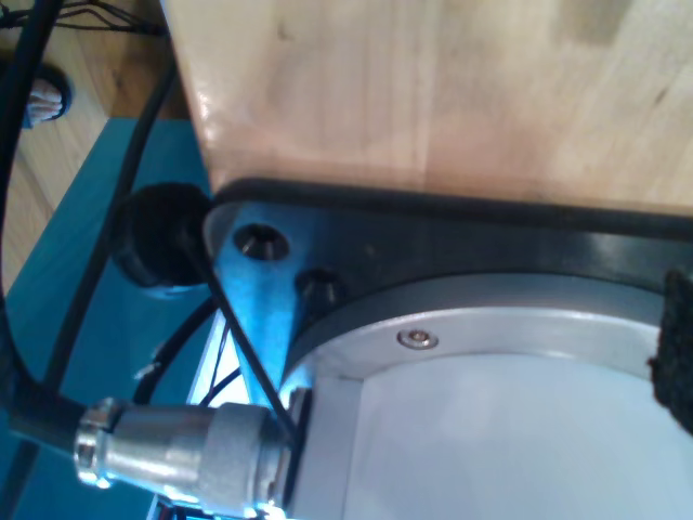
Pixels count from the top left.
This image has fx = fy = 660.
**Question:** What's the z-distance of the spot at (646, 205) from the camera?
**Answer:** About 0.106m.

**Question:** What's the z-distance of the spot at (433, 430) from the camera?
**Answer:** About 0.126m.

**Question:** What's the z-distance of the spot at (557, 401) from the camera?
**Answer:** About 0.125m.

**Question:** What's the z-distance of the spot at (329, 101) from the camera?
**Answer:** About 0.098m.

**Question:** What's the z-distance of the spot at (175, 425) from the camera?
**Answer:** About 0.152m.

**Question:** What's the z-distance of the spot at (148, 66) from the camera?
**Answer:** About 0.805m.

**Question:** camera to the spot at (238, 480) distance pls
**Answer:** The spot at (238, 480) sits about 0.143m away.

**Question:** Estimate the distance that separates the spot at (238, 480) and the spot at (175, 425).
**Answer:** Roughly 0.020m in a straight line.

